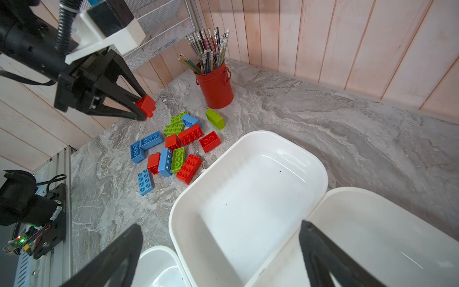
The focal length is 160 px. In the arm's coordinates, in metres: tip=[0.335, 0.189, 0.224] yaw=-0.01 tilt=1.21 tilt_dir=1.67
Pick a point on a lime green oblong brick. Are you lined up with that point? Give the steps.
Lime green oblong brick: pixel (179, 151)
Where the gripper would land if it went straight down: (256, 268)
Offset right in the image ≈ -0.165 m
Offset up in the image ≈ 0.240 m
Image right, in the arm's axes = (cos(yaw), sin(yaw)) = (cos(-0.01), sin(-0.01)) = (1.000, -0.010)
Image up, in the arm's axes = (-sin(yaw), cos(yaw)) = (0.010, 1.000)
Move = offset right · image right + offset up · image up = -0.165 · (1.000, -0.010) + 0.240 · (0.010, 1.000) = (-0.163, 0.242) m
Goal = tip + move = (0.335, 0.189) + (-0.163, 0.242) = (0.172, 0.431) m
Length of the move = √((-0.163)² + 0.242²) = 0.292 m
Lined up (within 0.02 m)? 0.292 ≥ 0.02, so no
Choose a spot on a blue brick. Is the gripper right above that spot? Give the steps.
Blue brick: pixel (153, 140)
Where the gripper would land if it went straight down: (256, 268)
Offset right in the image ≈ -0.255 m
Offset up in the image ≈ 0.297 m
Image right, in the arm's axes = (cos(yaw), sin(yaw)) = (cos(-0.01), sin(-0.01)) = (1.000, -0.010)
Image up, in the arm's axes = (-sin(yaw), cos(yaw)) = (0.010, 1.000)
Move = offset right · image right + offset up · image up = -0.255 · (1.000, -0.010) + 0.297 · (0.010, 1.000) = (-0.252, 0.300) m
Goal = tip + move = (0.335, 0.189) + (-0.252, 0.300) = (0.083, 0.489) m
Length of the move = √((-0.252)² + 0.300²) = 0.392 m
Lined up (within 0.02 m)? 0.392 ≥ 0.02, so no
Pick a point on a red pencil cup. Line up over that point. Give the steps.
Red pencil cup: pixel (214, 84)
Where the gripper would land if it went straight down: (256, 268)
Offset right in the image ≈ -0.045 m
Offset up in the image ≈ 0.383 m
Image right, in the arm's axes = (cos(yaw), sin(yaw)) = (cos(-0.01), sin(-0.01)) = (1.000, -0.010)
Image up, in the arm's axes = (-sin(yaw), cos(yaw)) = (0.010, 1.000)
Move = offset right · image right + offset up · image up = -0.045 · (1.000, -0.010) + 0.383 · (0.010, 1.000) = (-0.041, 0.383) m
Goal = tip + move = (0.335, 0.189) + (-0.041, 0.383) = (0.294, 0.572) m
Length of the move = √((-0.041)² + 0.383²) = 0.385 m
Already lined up (within 0.02 m)? 0.385 ≥ 0.02, so no
